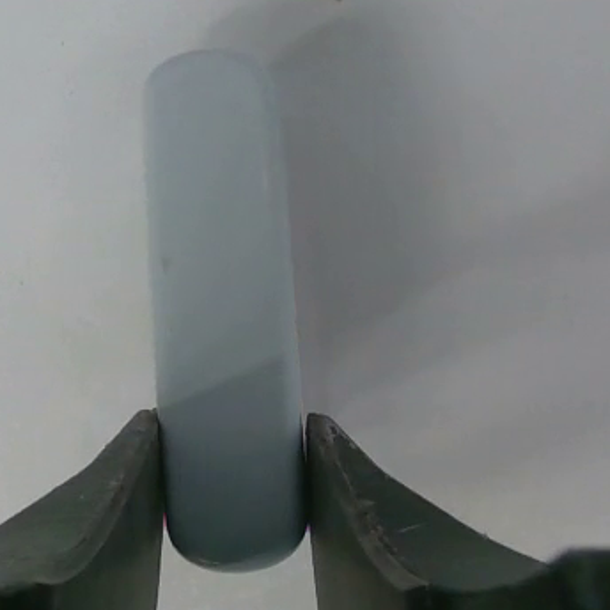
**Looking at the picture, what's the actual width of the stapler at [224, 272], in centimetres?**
2.8 centimetres

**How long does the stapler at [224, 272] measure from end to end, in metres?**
0.102 metres

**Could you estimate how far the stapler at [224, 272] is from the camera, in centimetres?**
13.5 centimetres

